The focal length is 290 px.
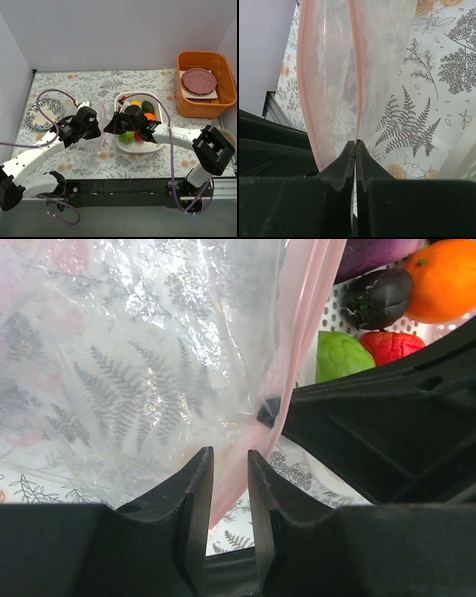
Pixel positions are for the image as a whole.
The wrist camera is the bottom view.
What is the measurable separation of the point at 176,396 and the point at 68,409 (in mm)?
92

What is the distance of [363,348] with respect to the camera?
0.247 meters

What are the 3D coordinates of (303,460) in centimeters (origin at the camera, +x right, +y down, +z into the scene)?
(8.3, 4.6, 33.7)

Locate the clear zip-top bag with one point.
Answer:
(149, 373)

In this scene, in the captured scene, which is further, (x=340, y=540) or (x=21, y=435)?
(x=21, y=435)

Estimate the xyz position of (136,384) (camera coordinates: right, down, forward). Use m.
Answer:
(-0.084, -0.032, 0.257)

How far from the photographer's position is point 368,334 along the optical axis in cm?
28.9

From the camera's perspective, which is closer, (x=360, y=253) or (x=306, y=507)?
(x=306, y=507)

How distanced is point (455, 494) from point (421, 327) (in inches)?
11.77

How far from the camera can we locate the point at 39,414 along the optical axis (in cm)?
23.7

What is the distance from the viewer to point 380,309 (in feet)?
0.862

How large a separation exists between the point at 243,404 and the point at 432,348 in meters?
0.184

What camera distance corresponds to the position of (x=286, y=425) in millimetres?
155

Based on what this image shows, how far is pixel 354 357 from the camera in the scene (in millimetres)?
238

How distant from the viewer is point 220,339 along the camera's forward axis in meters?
0.272

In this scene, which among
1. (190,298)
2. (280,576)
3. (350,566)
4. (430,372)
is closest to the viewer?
(350,566)

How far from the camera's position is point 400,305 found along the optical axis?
264 mm

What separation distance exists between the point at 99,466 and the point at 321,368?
0.699ft
